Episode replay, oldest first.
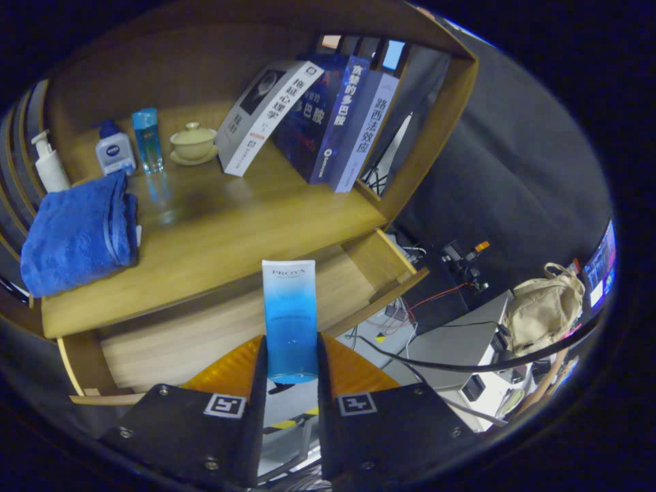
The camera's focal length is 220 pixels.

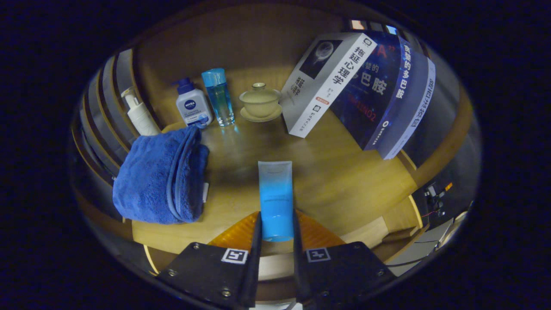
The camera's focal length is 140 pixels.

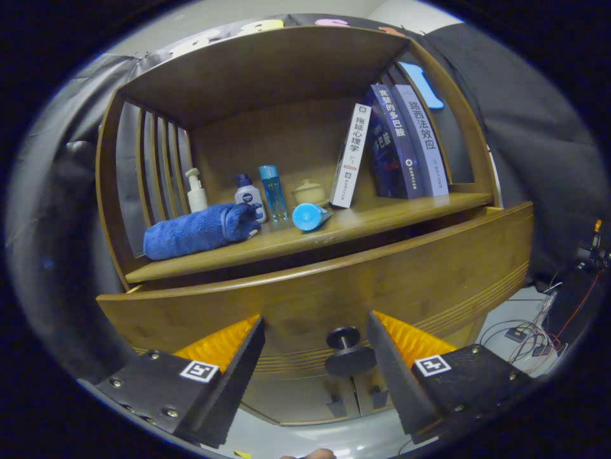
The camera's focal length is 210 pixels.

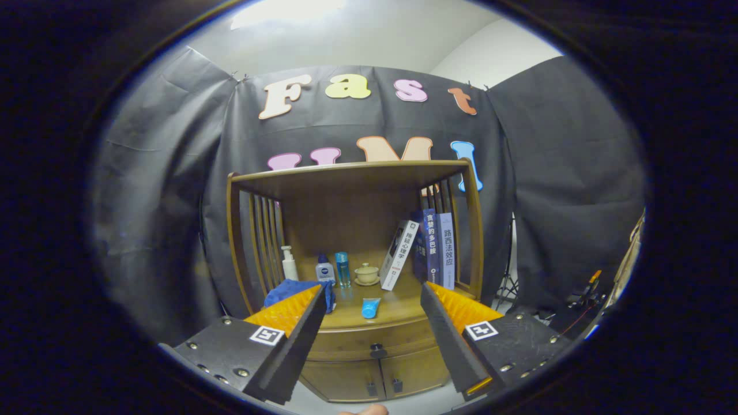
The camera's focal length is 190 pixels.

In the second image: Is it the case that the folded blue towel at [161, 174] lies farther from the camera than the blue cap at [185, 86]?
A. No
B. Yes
A

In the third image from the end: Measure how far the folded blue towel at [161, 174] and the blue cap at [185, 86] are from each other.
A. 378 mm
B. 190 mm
B

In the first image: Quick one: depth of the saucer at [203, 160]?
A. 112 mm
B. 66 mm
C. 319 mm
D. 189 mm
C

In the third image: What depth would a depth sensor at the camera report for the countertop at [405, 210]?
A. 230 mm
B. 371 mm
A

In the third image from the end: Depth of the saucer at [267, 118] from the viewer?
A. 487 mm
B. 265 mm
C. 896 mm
B

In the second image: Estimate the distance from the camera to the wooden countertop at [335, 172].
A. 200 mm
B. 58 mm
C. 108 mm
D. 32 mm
A

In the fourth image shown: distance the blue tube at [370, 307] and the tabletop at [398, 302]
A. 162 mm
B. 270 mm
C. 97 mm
C

